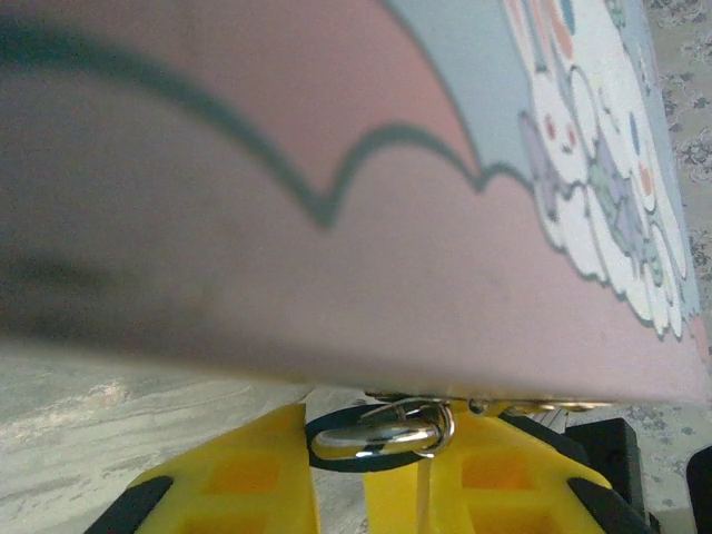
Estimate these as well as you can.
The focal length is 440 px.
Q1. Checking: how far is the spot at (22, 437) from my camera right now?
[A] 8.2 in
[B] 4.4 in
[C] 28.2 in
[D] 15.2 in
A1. [B] 4.4 in

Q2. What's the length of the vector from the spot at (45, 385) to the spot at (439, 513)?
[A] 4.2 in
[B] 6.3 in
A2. [A] 4.2 in

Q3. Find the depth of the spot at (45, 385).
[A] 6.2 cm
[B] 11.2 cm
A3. [B] 11.2 cm

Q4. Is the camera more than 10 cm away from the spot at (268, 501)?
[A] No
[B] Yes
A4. [A] No

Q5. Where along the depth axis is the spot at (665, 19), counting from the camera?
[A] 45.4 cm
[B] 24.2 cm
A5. [A] 45.4 cm

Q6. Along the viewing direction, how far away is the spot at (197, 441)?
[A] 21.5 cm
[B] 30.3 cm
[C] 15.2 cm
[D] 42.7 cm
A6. [C] 15.2 cm

